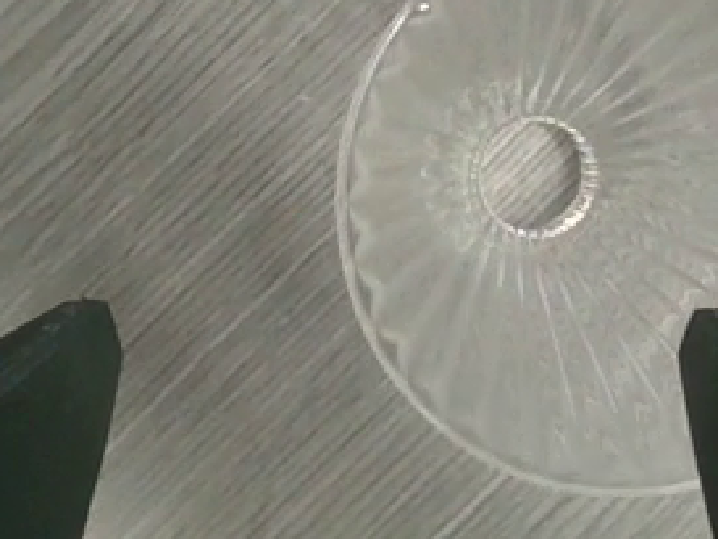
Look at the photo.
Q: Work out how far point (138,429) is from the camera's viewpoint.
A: 25.6 centimetres.
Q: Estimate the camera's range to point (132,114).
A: 24.6 centimetres.
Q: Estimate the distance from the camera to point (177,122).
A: 24.7 centimetres.
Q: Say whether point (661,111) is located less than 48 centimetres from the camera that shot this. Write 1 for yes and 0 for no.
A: 1
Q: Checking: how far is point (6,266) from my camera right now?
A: 24.8 centimetres.
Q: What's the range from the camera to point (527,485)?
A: 26.9 centimetres.
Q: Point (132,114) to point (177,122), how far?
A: 1.0 centimetres.
